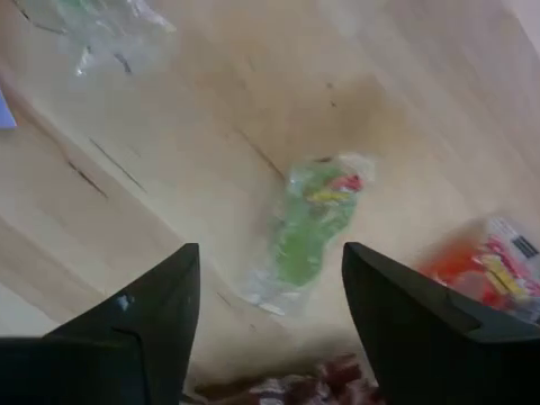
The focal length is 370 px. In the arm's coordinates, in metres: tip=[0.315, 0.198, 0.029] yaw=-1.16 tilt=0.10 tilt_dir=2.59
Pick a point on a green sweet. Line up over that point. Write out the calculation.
Green sweet: at (307, 230)
Going straight down, the gripper lands at: (282, 217)
Gap right in the image: about 0.010 m
Gap up in the image: about -0.003 m
Image right, in the arm's axes = (cos(yaw), sin(yaw)) = (cos(-1.16), sin(-1.16)) = (0.399, -0.917)
Image up, in the arm's axes = (-sin(yaw), cos(yaw)) = (0.917, 0.399)
Move = gap right * image right + gap up * image up = 0.010 * (0.399, -0.917) + (-0.003) * (0.917, 0.399) = (0.001, -0.010) m
Goal = tip + move = (0.315, 0.198) + (0.001, -0.010) = (0.316, 0.188) m
Length of the move = sqrt(0.001^2 + (-0.010)^2) = 0.010 m
Lined up before moving (within 0.02 m)? 0.010 < 0.02, so yes
